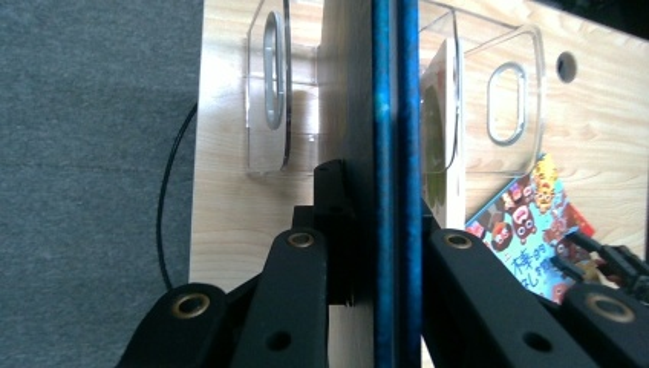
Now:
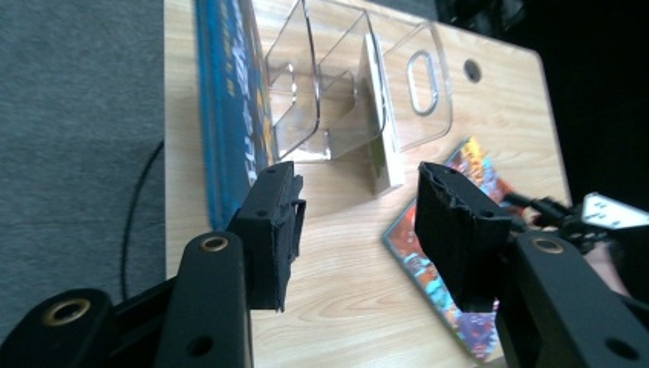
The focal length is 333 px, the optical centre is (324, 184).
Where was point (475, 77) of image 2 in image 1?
[567, 74]
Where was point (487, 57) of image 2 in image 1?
[589, 49]
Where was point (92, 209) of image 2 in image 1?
[133, 158]
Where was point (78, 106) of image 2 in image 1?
[123, 50]
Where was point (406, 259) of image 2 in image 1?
hidden
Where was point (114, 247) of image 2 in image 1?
[151, 197]
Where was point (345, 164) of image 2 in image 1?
hidden
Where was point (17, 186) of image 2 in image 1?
[65, 128]
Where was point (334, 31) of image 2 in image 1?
hidden
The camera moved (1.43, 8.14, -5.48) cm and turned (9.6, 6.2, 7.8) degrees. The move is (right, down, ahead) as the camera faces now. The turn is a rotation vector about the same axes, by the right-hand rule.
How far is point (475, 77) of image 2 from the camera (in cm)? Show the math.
Match in image 1: (567, 74)
Lens distortion: small
With the camera's turn undone = (567, 74) rotated by (-9.6, -6.2, -7.8) degrees = (495, 112)
Disparity in y = 112 - 77 = 35 px
Pixels from centre = 112 - 184 = -72 px
Depth = (focal length · move down - pixels from centre · move ahead) / disparity = (333 · 8.14 - (-72) · (-5.48)) / 35 = (2710.62 - 394.56) / 35 = 2316.06 / 35 = 66.2 cm
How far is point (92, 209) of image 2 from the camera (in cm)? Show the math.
Match in image 1: (133, 158)
Lens distortion: small
With the camera's turn undone = (133, 158) rotated by (-9.6, -6.2, -7.8) degrees = (82, 245)
Disparity in y = 245 - 209 = 36 px
Pixels from centre = 245 - 184 = 61 px
Depth = (focal length · move down - pixels from centre · move ahead) / disparity = (333 · 8.14 - 61 · (-5.48)) / 36 = (2710.62 - (-334.28)) / 36 = 3044.9 / 36 = 84.6 cm
